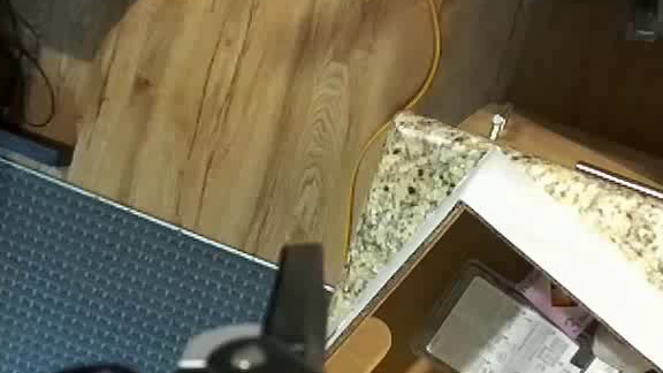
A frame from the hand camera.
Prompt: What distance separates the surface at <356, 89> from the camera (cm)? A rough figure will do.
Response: approximately 161 centimetres

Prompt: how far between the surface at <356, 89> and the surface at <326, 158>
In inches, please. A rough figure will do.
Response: approximately 6 inches

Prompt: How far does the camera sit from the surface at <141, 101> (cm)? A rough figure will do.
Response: approximately 174 centimetres

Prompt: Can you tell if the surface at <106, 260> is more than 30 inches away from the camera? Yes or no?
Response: yes

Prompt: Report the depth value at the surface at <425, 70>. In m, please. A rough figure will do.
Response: approximately 1.56 metres

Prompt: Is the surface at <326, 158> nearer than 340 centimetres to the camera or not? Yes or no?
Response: yes

